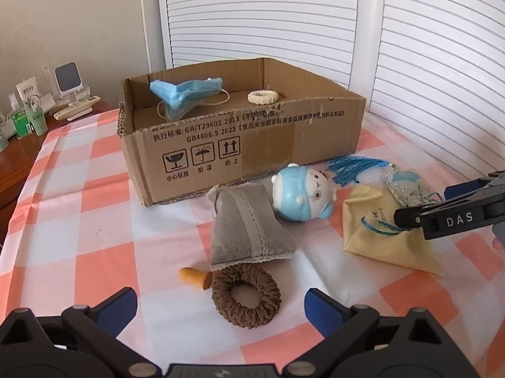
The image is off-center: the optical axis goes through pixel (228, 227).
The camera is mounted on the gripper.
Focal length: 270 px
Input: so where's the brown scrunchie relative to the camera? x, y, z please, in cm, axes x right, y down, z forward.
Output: 1.6, 4.6, 17.3
